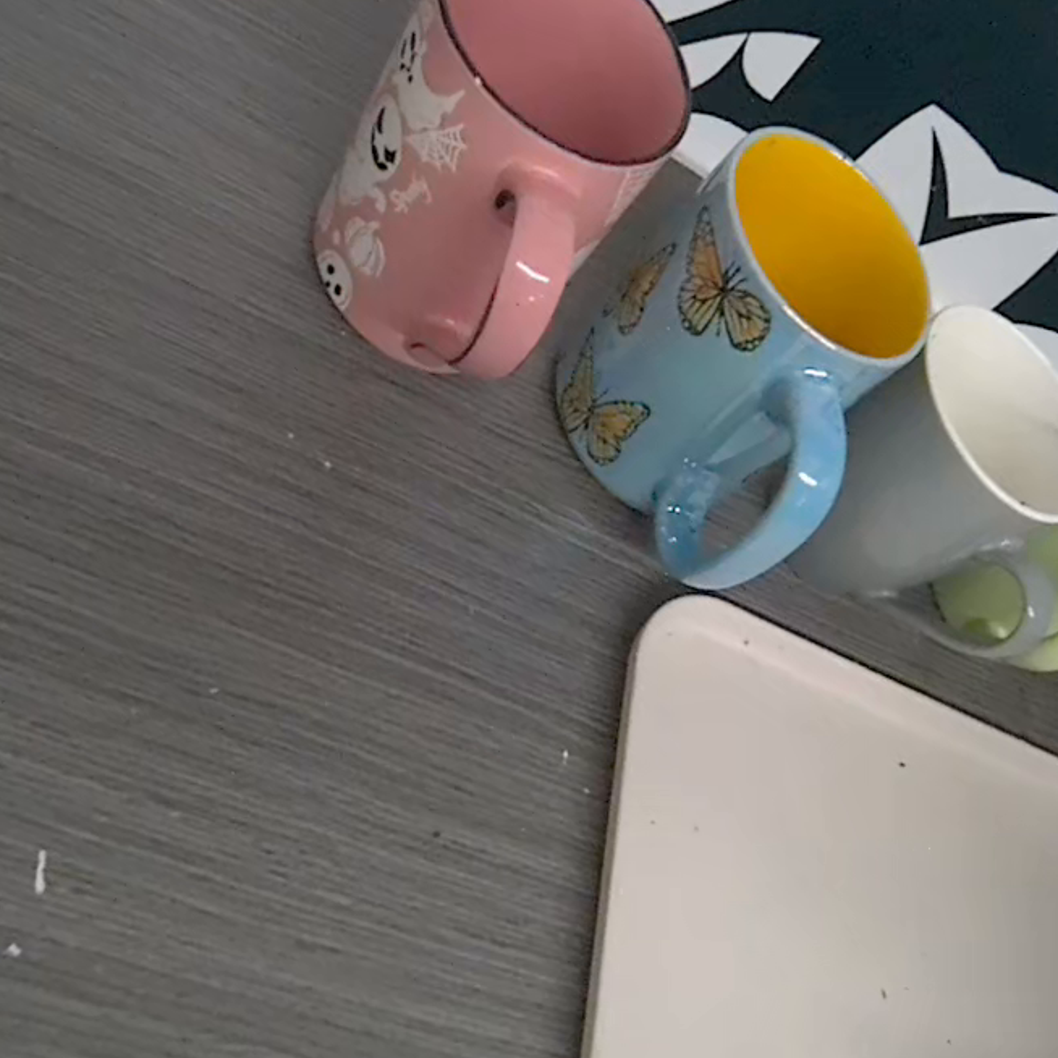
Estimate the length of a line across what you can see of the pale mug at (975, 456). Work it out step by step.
Actual span ≈ 12.7 cm
Endpoints: (913, 617), (1023, 336)
Span in pixels = √((1023 - 913)² + (617 - 336)²) = 302 px
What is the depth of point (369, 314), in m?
0.371
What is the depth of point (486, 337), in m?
0.298
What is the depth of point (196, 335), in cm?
35.7
